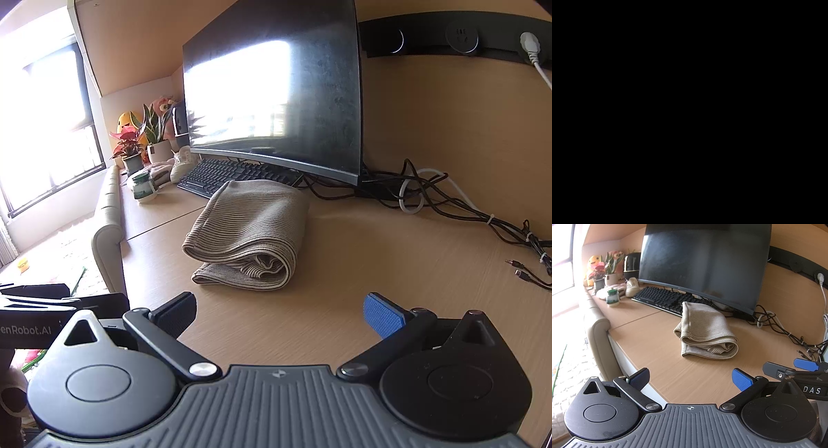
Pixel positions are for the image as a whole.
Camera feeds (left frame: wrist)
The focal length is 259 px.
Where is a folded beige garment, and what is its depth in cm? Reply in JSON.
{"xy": [248, 235], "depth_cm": 32.2}
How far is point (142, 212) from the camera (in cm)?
66.1
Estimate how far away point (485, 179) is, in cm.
33.3
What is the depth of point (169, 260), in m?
0.41
